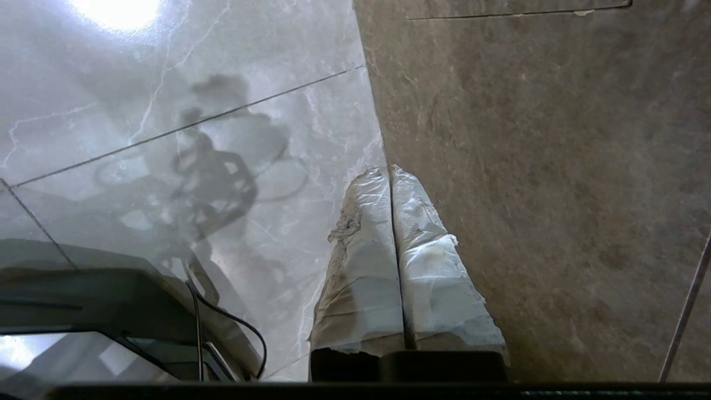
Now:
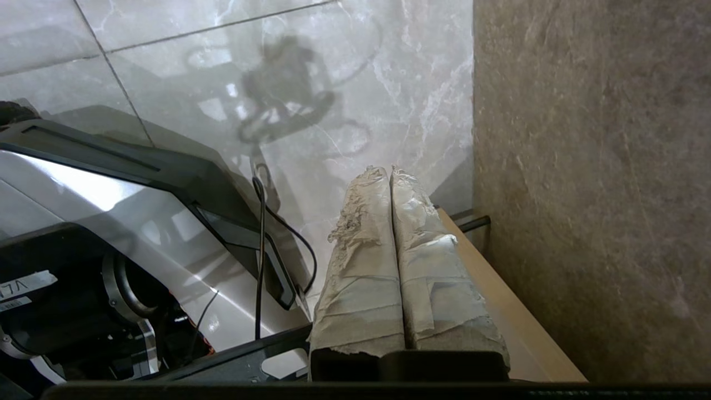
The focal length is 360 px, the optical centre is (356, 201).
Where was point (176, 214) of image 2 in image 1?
[104, 351]
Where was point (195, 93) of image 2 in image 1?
[115, 208]
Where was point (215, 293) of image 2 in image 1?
out of view
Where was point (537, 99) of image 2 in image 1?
[437, 172]
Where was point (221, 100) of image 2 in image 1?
[143, 210]
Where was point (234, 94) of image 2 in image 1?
[157, 203]
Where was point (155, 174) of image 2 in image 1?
[77, 315]
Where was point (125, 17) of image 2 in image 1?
[30, 152]
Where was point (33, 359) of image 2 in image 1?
out of view
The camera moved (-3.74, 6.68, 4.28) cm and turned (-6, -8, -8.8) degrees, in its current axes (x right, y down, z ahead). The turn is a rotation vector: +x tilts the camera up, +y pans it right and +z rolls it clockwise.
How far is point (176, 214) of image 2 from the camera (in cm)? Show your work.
Match in image 1: (104, 351)
Lens distortion: small
With the camera's turn undone = (104, 351) rotated by (6, 8, 8.8) degrees = (164, 267)
Parallax in y = 267 - 214 = 53 px
Pixels from centre = 267 - 201 = 66 px
Depth = (focal length × move down - pixels from centre × move ahead) / parallax = (360 × 6.68 - 66 × 4.28) / 53 = (2404.8 - 282.48) / 53 = 2122.32 / 53 = 40.0 cm
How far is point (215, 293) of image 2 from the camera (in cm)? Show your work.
Match in image 1: out of view, so can't triangulate
Estimated depth ≈ 45.3 cm
